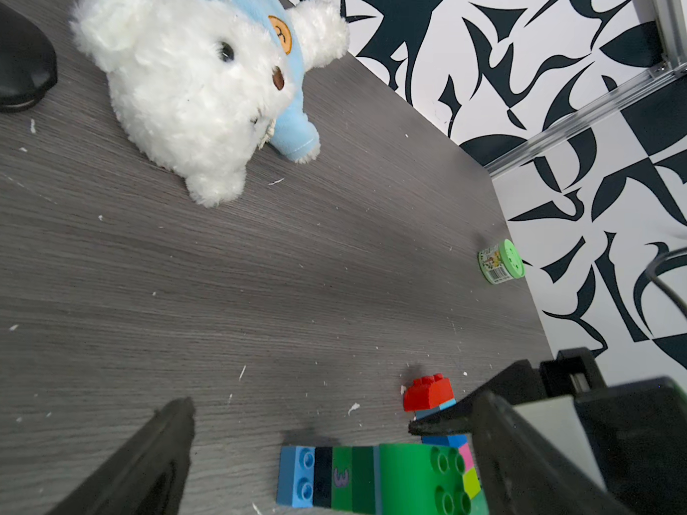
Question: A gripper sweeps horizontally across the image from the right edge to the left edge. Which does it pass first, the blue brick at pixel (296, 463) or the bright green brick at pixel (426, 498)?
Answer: the bright green brick

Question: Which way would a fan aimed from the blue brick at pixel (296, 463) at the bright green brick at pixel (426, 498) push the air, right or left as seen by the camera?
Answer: right

